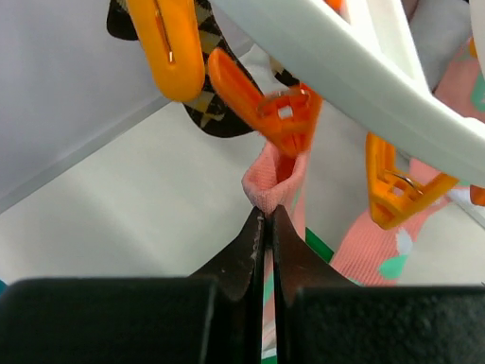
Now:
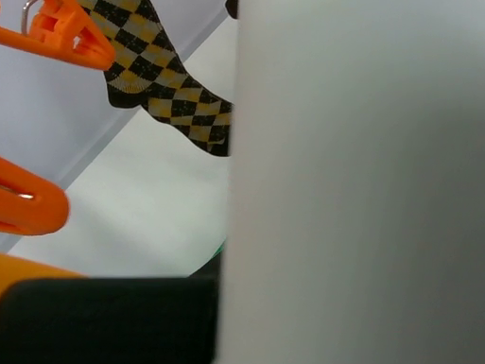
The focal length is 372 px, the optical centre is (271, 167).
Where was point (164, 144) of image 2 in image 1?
[173, 151]
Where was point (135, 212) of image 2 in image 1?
[132, 212]
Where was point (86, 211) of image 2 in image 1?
[79, 200]
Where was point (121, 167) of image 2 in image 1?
[124, 165]
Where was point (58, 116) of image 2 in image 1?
[76, 100]
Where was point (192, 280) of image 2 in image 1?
on the gripper
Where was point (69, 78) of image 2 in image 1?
[99, 66]
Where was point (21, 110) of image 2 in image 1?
[45, 85]
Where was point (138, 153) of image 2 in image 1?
[145, 155]
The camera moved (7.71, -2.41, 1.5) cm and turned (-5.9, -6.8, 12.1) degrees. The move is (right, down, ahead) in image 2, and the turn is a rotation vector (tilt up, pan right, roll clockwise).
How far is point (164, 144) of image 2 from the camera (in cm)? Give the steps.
Match in image 1: (173, 151)
Lens distortion: small
Corrected for the turn = (173, 151) rotated by (5.9, 6.8, -12.1) degrees = (213, 129)
Shift in x = 213 - 164 = 49 px
Pixels from centre = 213 - 271 = -58 px
Depth = (focal length * move right - pixels from centre * move ahead) / shift = (372 * 7.71 - (-58) * 1.5) / 49 = (2868.12 - (-87)) / 49 = 2955.12 / 49 = 60.3 cm
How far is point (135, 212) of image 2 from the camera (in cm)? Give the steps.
Match in image 1: (132, 212)
Lens distortion: small
Corrected for the turn = (132, 212) rotated by (5.9, 6.8, -12.1) degrees = (189, 195)
Shift in x = 189 - 135 = 54 px
Pixels from centre = 189 - 271 = -82 px
Depth = (focal length * move right - pixels from centre * move ahead) / shift = (372 * 7.71 - (-82) * 1.5) / 54 = (2868.12 - (-123)) / 54 = 2991.12 / 54 = 55.4 cm
